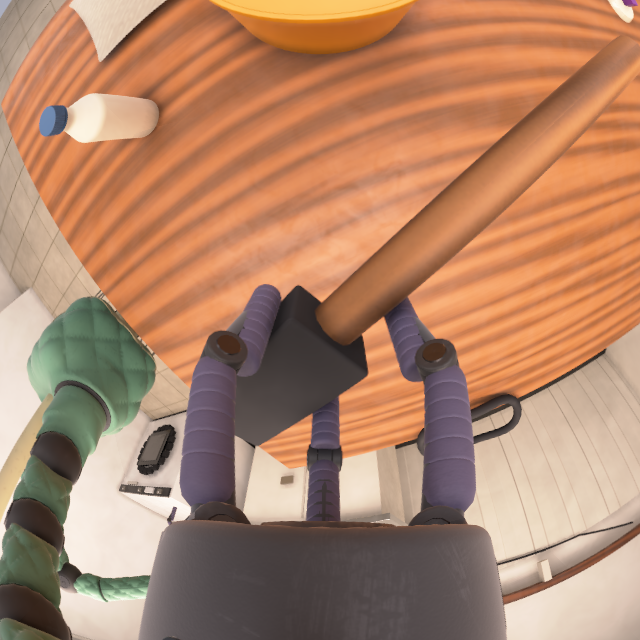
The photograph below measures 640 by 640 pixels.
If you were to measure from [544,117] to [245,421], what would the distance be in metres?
0.198

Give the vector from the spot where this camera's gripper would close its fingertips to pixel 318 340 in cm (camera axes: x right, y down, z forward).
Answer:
(-0.5, -0.2, -2.4)

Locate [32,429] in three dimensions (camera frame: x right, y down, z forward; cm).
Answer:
(-69.2, 26.3, 36.0)

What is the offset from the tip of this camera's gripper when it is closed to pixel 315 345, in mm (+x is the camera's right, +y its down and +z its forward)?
(-6, 0, -23)

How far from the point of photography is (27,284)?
1433 mm

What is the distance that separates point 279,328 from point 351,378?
3.9 cm

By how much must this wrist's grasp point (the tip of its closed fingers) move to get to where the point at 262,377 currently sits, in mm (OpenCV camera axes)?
(-30, 15, -12)

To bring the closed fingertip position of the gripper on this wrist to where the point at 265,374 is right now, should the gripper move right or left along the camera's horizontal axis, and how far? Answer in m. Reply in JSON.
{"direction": "left", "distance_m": 0.028}

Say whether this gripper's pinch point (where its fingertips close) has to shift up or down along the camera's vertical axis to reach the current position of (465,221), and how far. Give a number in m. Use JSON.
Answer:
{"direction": "up", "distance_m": 0.044}

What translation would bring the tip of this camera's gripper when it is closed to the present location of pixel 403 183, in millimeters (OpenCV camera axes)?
(106, -191, 193)

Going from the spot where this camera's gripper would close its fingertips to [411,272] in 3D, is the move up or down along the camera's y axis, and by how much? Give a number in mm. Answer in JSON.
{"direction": "up", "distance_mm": 27}

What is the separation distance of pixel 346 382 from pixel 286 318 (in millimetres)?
40

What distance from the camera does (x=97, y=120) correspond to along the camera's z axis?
165 mm

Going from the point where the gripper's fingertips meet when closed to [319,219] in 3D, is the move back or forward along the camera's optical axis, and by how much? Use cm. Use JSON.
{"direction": "forward", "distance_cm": 22.8}

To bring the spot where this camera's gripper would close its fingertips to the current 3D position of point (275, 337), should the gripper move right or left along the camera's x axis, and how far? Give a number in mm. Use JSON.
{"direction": "left", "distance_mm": 22}

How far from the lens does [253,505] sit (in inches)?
64.81

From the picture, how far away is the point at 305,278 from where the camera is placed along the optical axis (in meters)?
0.410

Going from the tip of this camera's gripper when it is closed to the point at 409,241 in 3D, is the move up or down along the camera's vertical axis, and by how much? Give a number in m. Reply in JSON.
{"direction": "up", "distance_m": 0.038}

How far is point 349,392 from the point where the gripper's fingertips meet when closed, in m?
0.447

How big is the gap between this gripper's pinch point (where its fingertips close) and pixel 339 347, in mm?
18
